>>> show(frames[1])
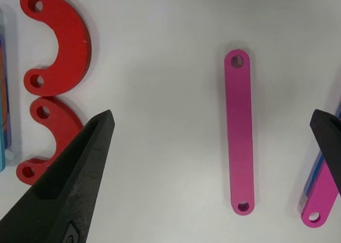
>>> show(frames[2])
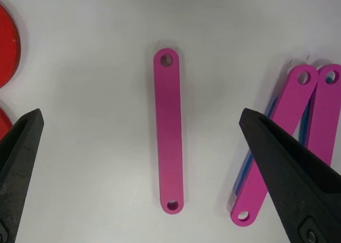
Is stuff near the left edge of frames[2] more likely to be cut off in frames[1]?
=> no
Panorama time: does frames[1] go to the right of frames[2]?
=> no
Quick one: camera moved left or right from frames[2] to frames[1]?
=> left
